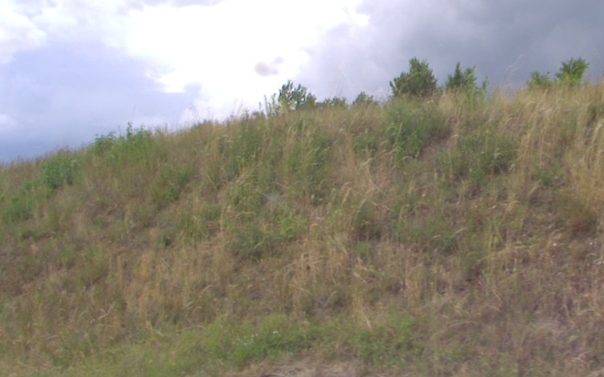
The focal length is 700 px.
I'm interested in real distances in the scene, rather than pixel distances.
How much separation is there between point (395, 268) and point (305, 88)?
5877 centimetres

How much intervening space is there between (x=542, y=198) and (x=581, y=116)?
1.54 m

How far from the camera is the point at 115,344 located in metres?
8.56

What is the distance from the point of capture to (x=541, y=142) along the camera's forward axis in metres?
8.36

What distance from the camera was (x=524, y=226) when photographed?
7186mm

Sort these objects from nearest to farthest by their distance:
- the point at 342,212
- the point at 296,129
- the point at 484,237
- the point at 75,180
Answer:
1. the point at 484,237
2. the point at 342,212
3. the point at 296,129
4. the point at 75,180

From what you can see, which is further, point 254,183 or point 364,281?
point 254,183

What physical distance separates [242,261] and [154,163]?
544 centimetres

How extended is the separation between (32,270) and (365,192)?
6332 millimetres

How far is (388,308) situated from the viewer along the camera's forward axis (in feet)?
22.4

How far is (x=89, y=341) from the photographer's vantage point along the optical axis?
28.4ft

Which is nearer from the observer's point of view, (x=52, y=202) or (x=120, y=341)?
(x=120, y=341)

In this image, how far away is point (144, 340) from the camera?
8.11 meters

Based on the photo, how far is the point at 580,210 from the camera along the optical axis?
6746 millimetres

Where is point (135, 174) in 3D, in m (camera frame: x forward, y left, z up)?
(14.27, 3.12, 0.24)

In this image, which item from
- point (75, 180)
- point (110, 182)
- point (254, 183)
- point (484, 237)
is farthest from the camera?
point (75, 180)

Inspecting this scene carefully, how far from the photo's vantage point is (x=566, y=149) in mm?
7985

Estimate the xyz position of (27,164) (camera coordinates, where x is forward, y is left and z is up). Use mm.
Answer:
(20222, 7098, 593)

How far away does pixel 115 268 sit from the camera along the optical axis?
10.6 meters

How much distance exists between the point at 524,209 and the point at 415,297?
1632 millimetres

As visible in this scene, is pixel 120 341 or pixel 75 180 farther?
pixel 75 180

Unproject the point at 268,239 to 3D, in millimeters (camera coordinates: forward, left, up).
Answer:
(9222, 403, -639)

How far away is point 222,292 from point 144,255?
193cm
